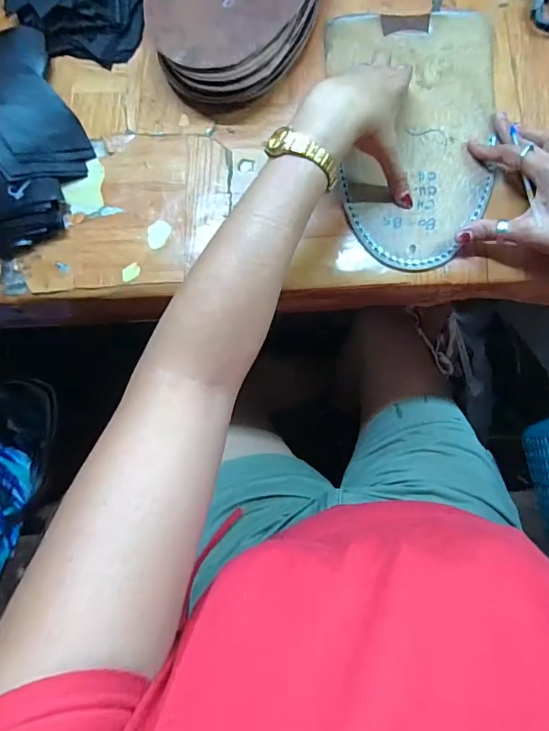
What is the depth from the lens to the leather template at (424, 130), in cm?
45.6
